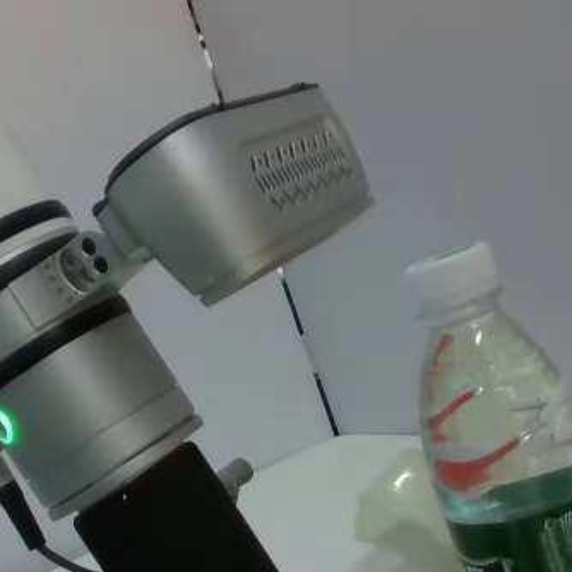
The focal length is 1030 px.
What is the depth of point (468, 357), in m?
0.374
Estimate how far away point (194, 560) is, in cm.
30.3
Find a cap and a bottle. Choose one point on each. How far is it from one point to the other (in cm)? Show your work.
Cap: pixel (447, 281), depth: about 36.9 cm
Bottle: pixel (507, 449), depth: about 37.1 cm
Difference in the image plane: about 6.4 cm
Depth difference = 37.1 - 36.9 = 0.2 cm
Total distance = sqrt(difference in the image plane^2 + depth difference^2) = sqrt(6.4^2 + 0.2^2) = 6.4 cm
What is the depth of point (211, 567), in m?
0.305
